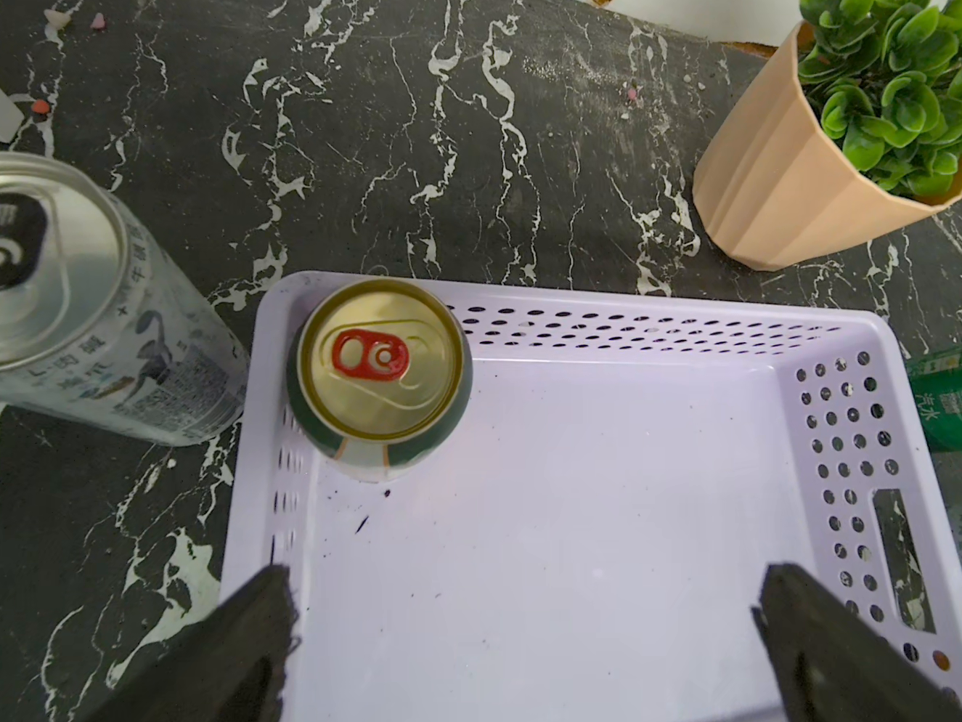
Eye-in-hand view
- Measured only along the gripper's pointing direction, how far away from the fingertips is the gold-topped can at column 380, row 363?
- 7.8 cm
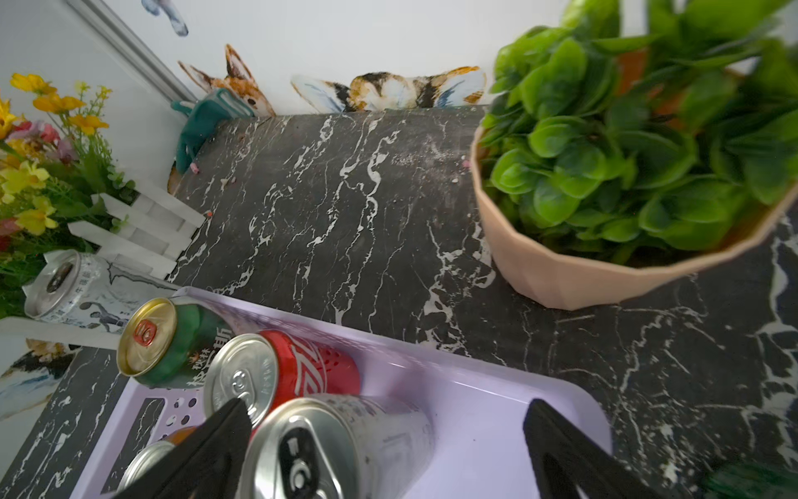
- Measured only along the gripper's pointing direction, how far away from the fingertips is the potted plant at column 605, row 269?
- 4.7 cm
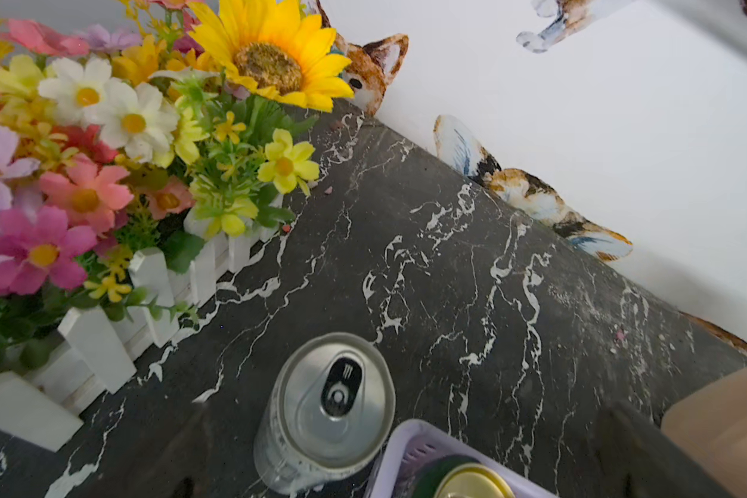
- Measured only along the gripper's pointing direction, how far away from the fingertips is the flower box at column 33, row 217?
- 6.2 cm
